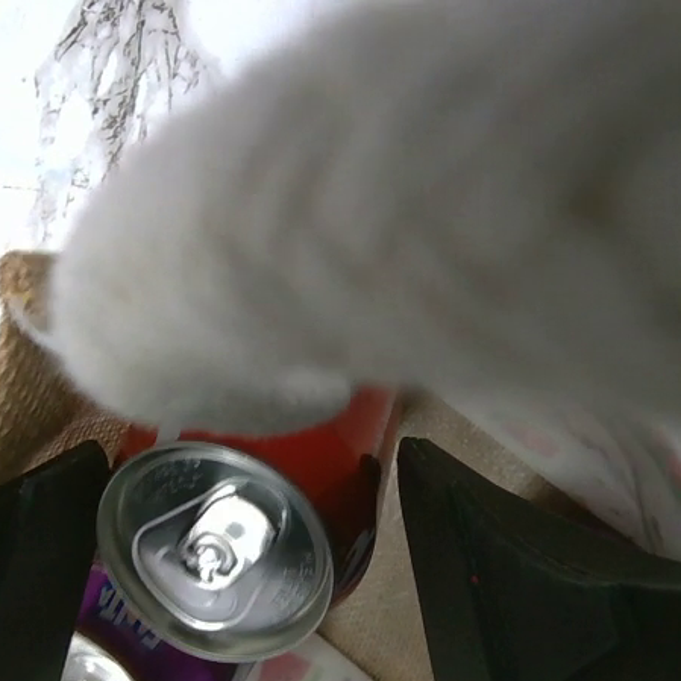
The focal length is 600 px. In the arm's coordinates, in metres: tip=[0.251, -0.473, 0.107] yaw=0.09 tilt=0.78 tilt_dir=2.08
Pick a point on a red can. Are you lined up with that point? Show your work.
Red can: pixel (214, 549)
Spot straight below the gripper: (254, 445)
Gap right in the image ≈ 0.004 m
Gap up in the image ≈ -0.013 m
Image right, in the arm's axes = (cos(yaw), sin(yaw)) = (cos(0.09), sin(0.09)) = (0.996, 0.090)
Image up, in the arm's axes = (-sin(yaw), cos(yaw)) = (-0.090, 0.996)
Move = gap right × image right + gap up × image up = 0.004 × (0.996, 0.090) + (-0.013) × (-0.090, 0.996) = (0.005, -0.013) m
New position = tip + move = (0.251, -0.473) + (0.005, -0.013) = (0.256, -0.486) m
Distance to move = √(0.005² + (-0.013)²) = 0.014 m
Lined up (within 0.02 m)? 0.014 < 0.02, so yes
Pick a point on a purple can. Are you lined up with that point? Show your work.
Purple can: pixel (134, 645)
Spot straight below the gripper: (254, 445)
Gap right in the image ≈ -0.026 m
Gap up in the image ≈ -0.050 m
Image right, in the arm's axes = (cos(yaw), sin(yaw)) = (cos(0.09), sin(0.09)) = (0.996, 0.090)
Image up, in the arm's axes = (-sin(yaw), cos(yaw)) = (-0.090, 0.996)
Move = gap right × image right + gap up × image up = -0.026 × (0.996, 0.090) + (-0.050) × (-0.090, 0.996) = (-0.021, -0.052) m
New position = tip + move = (0.251, -0.473) + (-0.021, -0.052) = (0.230, -0.525) m
Distance to move = √((-0.021)² + (-0.052)²) = 0.056 m
Lined up (within 0.02 m)? 0.056 ≥ 0.02, so no
